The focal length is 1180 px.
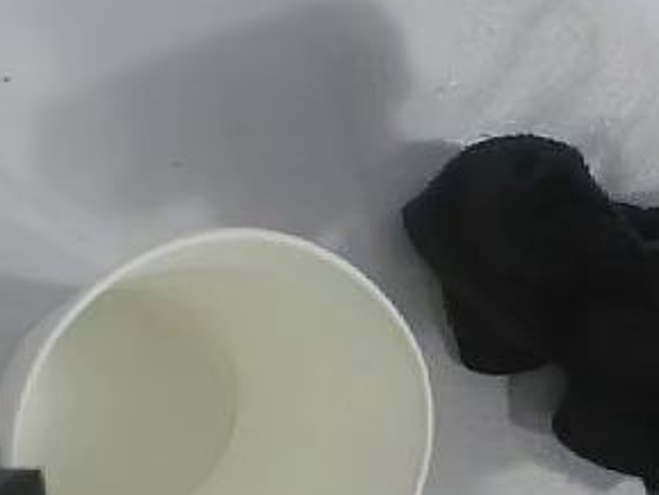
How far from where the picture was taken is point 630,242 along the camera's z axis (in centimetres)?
25.8

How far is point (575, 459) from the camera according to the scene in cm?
31.3

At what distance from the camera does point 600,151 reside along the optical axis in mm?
319

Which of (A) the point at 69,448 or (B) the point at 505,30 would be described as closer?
(A) the point at 69,448

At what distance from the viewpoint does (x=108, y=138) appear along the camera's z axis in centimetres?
26.3

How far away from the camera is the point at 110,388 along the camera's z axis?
26.1 centimetres

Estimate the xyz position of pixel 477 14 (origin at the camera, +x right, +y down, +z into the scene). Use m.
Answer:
(0.038, -0.060, 0.303)

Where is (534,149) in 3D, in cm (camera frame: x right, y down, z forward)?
(4.9, -2.3, 27.7)

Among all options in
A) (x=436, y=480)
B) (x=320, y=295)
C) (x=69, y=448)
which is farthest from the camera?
(x=436, y=480)

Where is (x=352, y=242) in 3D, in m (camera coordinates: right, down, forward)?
(0.006, -0.001, 0.287)

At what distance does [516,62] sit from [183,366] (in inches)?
4.64

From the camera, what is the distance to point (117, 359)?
0.859 feet

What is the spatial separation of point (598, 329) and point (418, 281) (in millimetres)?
52

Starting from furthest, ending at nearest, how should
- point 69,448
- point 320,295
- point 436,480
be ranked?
point 436,480, point 69,448, point 320,295

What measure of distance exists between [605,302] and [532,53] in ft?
0.269

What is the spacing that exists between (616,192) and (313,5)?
0.100 meters

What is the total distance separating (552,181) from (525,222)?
1.2 centimetres

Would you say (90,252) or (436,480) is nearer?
(90,252)

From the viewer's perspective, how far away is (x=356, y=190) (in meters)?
0.288

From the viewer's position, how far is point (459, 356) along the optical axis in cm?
29.8

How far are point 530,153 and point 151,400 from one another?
0.337ft

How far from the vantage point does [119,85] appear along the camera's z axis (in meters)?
0.265
